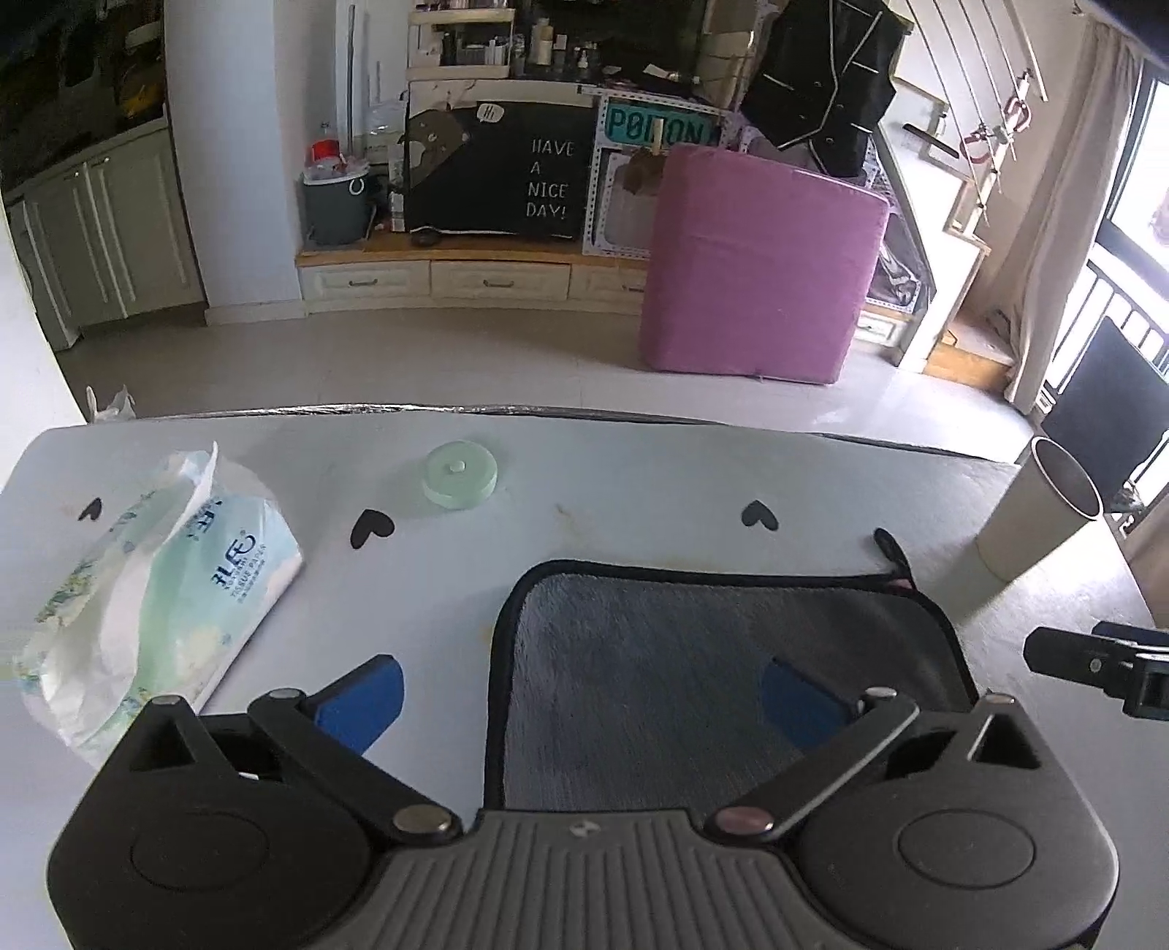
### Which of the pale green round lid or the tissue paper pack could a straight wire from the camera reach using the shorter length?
The tissue paper pack.

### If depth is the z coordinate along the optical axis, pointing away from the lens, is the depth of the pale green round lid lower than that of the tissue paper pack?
No.

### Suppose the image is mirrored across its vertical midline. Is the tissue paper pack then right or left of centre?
Right.

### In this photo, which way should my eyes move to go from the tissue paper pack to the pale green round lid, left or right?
Right.

